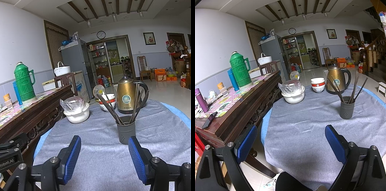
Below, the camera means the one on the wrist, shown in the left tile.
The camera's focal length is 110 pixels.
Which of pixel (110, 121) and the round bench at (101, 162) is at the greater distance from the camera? pixel (110, 121)
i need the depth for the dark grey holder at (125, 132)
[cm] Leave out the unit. 40.5
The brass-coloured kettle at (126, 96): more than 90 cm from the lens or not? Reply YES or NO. NO.
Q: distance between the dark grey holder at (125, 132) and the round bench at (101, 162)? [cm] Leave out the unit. 14.7
